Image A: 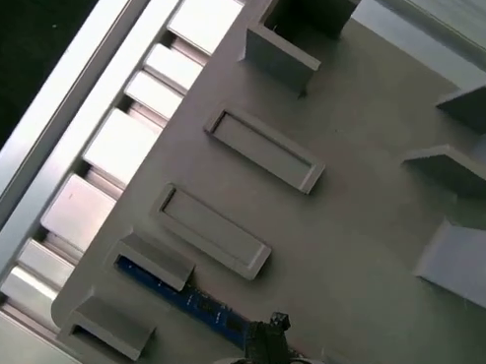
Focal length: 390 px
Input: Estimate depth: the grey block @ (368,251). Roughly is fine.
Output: Maybe 19 centimeters.
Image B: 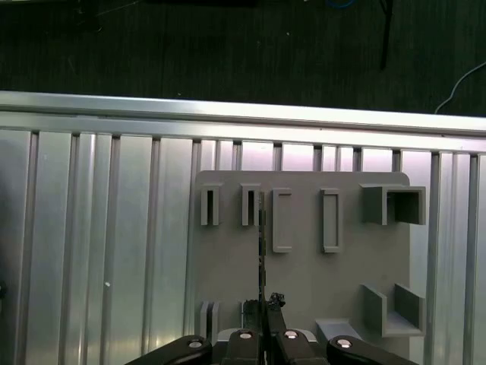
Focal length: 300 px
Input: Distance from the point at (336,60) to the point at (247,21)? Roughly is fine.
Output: roughly 37 centimeters
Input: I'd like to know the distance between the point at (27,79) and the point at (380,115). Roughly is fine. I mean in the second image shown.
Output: They're about 130 centimeters apart.
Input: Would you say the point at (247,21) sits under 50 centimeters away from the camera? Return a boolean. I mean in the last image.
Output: false
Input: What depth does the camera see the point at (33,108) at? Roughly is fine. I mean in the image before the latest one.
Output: Looks like 20 centimeters.
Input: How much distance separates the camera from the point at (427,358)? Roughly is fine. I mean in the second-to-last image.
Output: Looks like 19 centimeters.
